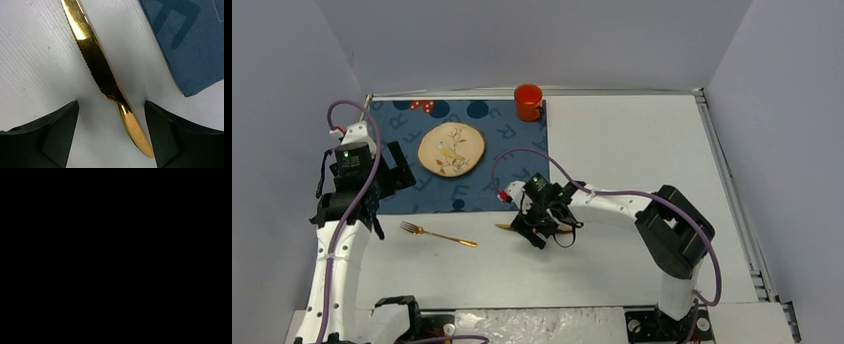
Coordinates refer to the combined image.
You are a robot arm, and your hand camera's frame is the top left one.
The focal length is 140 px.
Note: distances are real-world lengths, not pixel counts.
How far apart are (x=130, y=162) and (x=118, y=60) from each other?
0.459 ft

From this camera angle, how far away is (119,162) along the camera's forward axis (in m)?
0.185

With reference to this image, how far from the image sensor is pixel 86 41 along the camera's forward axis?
0.393 feet

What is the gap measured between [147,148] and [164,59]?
10.9 cm

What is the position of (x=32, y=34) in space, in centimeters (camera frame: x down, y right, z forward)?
(-4.3, -6.9, 12.1)

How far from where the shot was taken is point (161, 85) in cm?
13.8

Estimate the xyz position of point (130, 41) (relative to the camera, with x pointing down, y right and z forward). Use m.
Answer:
(-0.037, 0.017, 0.122)

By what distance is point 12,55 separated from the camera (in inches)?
5.07

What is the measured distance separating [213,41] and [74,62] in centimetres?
12.5

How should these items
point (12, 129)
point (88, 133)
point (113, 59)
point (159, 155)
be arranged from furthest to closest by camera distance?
point (88, 133), point (113, 59), point (159, 155), point (12, 129)

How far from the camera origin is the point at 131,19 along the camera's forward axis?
4.51 inches

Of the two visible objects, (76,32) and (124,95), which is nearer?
(76,32)

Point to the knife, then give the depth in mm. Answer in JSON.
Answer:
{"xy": [95, 59], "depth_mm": 126}

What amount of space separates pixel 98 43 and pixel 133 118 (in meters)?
0.086

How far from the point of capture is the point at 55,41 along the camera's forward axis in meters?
0.123

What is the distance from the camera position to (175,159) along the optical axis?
7.5 cm

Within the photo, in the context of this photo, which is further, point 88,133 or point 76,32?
point 88,133

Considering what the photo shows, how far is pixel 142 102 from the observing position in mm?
146
